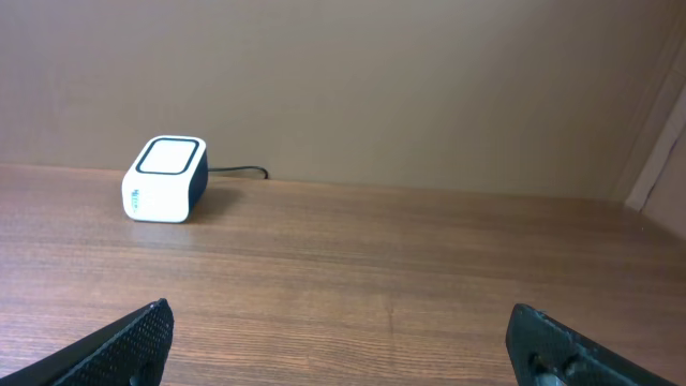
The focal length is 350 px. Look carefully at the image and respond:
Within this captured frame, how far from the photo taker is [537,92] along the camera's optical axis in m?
0.58

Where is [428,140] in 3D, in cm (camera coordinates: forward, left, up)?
(61.4, -15.6, 8.9)

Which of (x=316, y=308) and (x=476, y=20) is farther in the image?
(x=476, y=20)

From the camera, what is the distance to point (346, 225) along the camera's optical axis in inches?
20.01

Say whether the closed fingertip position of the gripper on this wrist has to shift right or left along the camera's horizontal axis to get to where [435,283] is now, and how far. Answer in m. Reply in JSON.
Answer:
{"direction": "right", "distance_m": 0.111}

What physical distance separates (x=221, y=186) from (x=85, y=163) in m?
0.27

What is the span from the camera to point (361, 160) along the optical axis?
0.63 metres

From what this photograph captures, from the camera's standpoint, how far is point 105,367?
0.07 metres

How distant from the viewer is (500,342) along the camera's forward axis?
0.33 m

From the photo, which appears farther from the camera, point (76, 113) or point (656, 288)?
point (76, 113)

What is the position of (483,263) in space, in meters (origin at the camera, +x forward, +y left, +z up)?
(0.447, -0.186, -0.092)

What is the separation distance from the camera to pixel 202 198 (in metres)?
0.55

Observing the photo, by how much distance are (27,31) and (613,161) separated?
1008 millimetres

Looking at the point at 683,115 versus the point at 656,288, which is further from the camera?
the point at 683,115

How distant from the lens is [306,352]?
0.30 m

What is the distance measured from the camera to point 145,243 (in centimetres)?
43.4

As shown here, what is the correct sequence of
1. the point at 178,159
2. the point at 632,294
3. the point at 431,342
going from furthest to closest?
the point at 178,159 > the point at 632,294 > the point at 431,342

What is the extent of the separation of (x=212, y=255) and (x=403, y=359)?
25.1cm

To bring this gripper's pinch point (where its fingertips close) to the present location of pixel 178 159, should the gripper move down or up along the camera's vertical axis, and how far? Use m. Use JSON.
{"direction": "up", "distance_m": 0.082}

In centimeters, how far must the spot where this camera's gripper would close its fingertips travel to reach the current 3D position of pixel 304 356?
23.4

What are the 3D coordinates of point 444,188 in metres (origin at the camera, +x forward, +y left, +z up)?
(0.653, -0.196, 0.007)

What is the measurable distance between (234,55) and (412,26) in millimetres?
283

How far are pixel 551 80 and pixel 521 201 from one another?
0.21m

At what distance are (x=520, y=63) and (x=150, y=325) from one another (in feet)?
2.07

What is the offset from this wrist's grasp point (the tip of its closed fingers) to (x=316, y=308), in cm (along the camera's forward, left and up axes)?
(26.0, 2.3, -8.4)

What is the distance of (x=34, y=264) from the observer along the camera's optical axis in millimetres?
387

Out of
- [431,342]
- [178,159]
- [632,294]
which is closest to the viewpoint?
[431,342]
